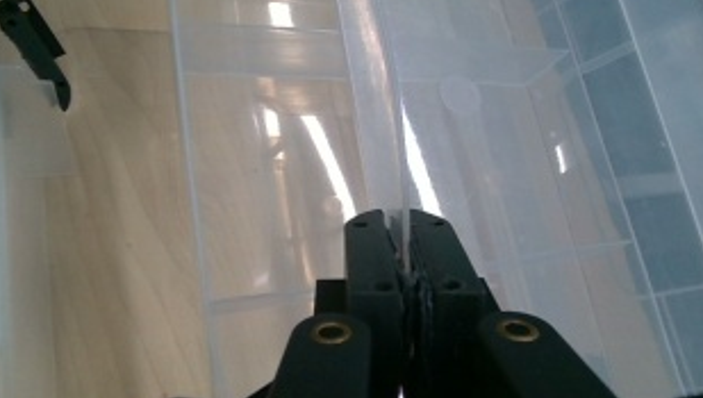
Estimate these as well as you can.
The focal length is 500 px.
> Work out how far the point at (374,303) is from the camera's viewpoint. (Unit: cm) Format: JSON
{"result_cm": 8}
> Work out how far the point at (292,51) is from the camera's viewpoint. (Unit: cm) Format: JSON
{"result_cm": 34}
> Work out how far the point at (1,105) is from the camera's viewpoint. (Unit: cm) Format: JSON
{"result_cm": 18}
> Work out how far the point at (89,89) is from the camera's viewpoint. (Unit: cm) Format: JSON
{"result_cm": 28}
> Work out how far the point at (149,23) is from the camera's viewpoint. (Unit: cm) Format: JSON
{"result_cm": 31}
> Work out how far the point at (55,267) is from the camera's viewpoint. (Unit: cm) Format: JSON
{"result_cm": 25}
